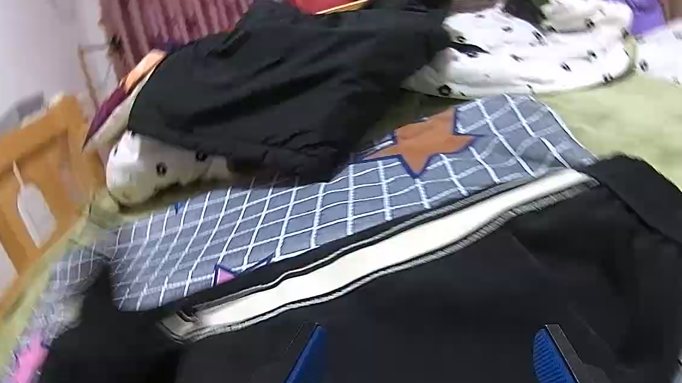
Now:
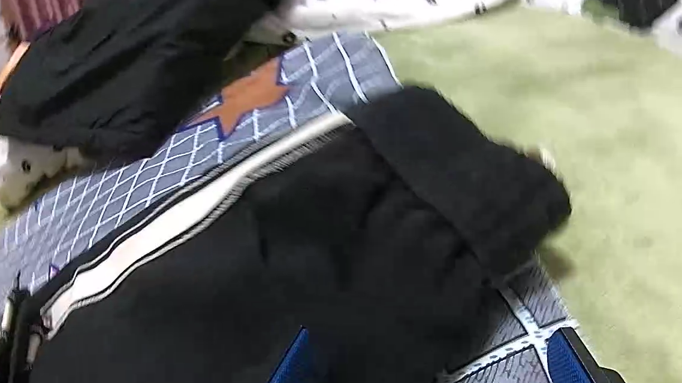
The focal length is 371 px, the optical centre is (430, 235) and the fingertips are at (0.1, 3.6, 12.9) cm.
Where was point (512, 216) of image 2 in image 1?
out of view
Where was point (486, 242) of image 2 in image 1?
out of view
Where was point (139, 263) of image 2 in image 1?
[381, 273]
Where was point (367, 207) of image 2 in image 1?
[626, 239]
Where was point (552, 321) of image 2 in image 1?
out of view
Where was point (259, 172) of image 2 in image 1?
[521, 208]
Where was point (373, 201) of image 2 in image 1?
[629, 236]
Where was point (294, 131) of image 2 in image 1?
[539, 180]
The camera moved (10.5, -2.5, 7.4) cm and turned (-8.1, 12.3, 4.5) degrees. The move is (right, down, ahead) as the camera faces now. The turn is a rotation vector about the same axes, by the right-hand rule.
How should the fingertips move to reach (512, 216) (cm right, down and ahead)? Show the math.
Same point in image 1: out of view, so can't triangulate
Estimated depth ≈ 14.1 cm
Right of the camera = (x - centre x) × depth / focal length = (512 - 430) × 14.1 / 371 = 3.1 cm
Down from the camera = (y - centre y) × depth / focal length = (216 - 235) × 14.1 / 371 = -0.7 cm
From the fingertips = (right, down, depth) - fingertips = (3.1, -0.7, 14.1) - (0.1, 3.6, 12.9) = (3.0, -4.3, 1.2) cm
Between the fingers? no
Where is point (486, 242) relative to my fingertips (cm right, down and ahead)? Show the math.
Same point in image 1: out of view, so can't triangulate
Estimated depth ≈ 13.6 cm
Right of the camera = (x - centre x) × depth / focal length = (486 - 430) × 13.6 / 371 = 2.1 cm
Down from the camera = (y - centre y) × depth / focal length = (242 - 235) × 13.6 / 371 = 0.3 cm
From the fingertips = (right, down, depth) - fingertips = (2.1, 0.3, 13.6) - (0.1, 3.6, 12.9) = (2.0, -3.3, 0.7) cm
Between the fingers? no
